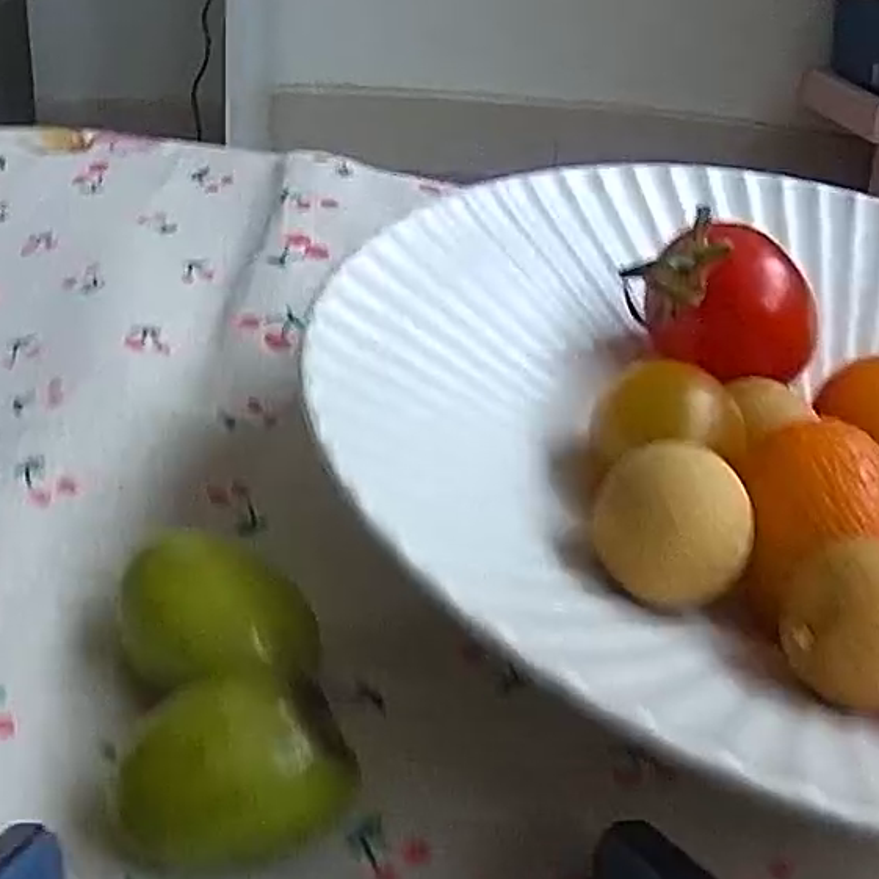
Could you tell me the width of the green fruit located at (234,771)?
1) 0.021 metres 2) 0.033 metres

2

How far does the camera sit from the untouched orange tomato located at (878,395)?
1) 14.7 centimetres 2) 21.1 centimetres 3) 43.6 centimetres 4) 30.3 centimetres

2

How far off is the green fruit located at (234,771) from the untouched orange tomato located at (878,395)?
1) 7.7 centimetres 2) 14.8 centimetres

2

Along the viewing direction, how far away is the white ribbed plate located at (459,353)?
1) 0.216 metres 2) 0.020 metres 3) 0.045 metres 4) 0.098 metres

1

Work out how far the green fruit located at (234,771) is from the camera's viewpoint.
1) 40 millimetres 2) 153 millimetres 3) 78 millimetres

2

